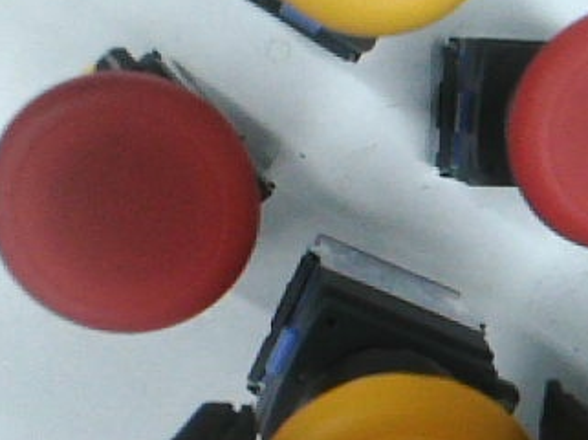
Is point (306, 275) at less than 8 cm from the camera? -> no
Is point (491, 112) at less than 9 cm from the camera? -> no
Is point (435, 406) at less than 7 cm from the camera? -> no
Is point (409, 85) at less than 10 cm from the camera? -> no
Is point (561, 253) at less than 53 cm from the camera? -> yes
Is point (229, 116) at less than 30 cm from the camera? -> yes
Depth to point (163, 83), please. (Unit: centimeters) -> 13
